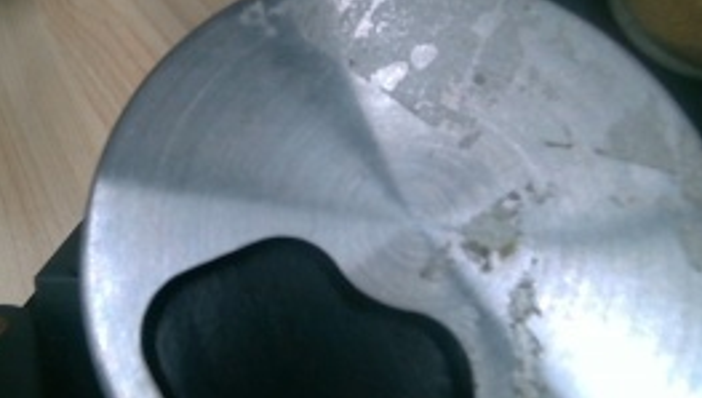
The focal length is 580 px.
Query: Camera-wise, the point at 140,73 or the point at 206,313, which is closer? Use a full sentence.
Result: Between the point at 206,313 and the point at 140,73, the nearer to the camera turns out to be the point at 206,313.
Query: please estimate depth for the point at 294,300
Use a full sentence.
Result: Seen from the camera, the point at 294,300 lies at a depth of 66 millimetres.
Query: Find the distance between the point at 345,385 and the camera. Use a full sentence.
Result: Relative to the camera, the point at 345,385 sits at a depth of 64 millimetres.
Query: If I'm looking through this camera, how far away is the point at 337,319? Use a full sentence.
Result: Relative to the camera, the point at 337,319 sits at a depth of 66 millimetres.
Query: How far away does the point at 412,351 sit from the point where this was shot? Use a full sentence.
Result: The point at 412,351 sits 65 millimetres from the camera.
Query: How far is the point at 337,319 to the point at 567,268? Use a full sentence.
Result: The straight-line distance between the point at 337,319 and the point at 567,268 is 27 millimetres.
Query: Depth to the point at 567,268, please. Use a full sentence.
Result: The distance from the camera to the point at 567,268 is 69 millimetres.
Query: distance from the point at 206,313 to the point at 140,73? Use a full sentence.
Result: The direct distance between the point at 206,313 and the point at 140,73 works out to 166 millimetres.
